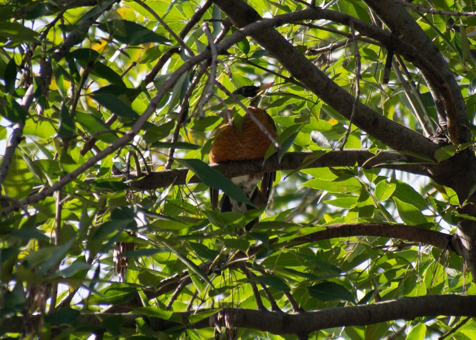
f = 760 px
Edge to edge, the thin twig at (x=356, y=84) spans 0.5 cm.
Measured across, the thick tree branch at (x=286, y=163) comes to 2.2 cm.
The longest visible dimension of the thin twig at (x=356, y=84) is 16.3 cm.
